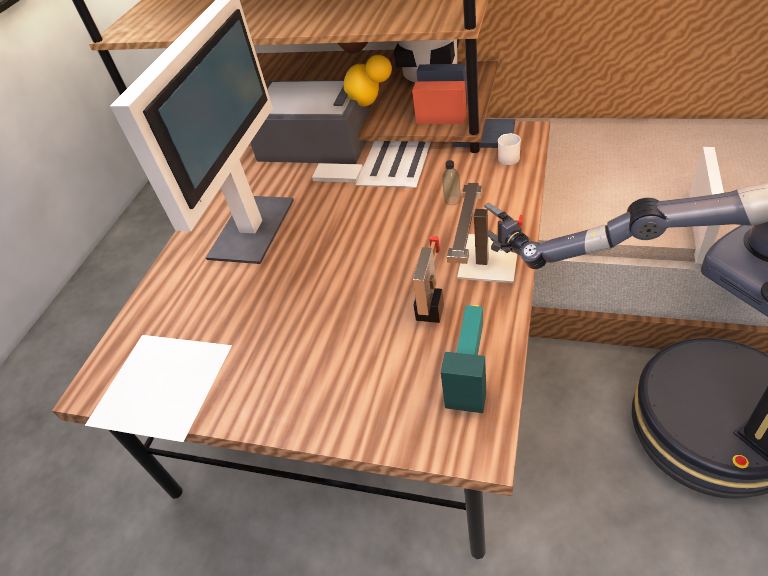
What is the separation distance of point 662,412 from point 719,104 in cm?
153.9

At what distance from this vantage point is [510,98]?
117.87 inches

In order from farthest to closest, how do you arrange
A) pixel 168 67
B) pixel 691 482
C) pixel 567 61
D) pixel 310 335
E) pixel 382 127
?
pixel 567 61
pixel 382 127
pixel 691 482
pixel 310 335
pixel 168 67

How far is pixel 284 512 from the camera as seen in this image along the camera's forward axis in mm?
2374

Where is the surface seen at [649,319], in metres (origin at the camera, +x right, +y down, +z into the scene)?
(1.132, 0.134, 2.540)

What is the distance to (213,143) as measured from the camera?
1960 millimetres

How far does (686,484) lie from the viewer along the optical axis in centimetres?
217.5

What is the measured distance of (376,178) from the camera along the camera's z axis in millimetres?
2498

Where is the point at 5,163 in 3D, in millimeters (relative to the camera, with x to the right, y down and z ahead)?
(-1957, -644, 3082)

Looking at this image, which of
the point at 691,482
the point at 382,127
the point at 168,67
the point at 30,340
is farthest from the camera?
the point at 30,340

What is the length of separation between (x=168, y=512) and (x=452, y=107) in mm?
2043

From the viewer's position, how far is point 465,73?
2522mm

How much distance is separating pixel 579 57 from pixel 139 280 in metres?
2.63

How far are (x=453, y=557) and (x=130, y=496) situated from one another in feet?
4.50

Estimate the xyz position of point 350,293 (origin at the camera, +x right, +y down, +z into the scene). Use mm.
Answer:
(-117, 19, 2075)

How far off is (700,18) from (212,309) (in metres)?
2.33

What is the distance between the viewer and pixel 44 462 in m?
2.70

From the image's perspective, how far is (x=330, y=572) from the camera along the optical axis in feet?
7.19

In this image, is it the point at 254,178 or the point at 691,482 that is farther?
the point at 254,178

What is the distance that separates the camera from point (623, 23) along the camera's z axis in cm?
260.8

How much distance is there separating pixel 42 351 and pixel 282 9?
2.16 metres

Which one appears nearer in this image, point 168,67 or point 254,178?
point 168,67

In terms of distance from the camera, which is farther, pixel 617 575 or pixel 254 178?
pixel 254 178
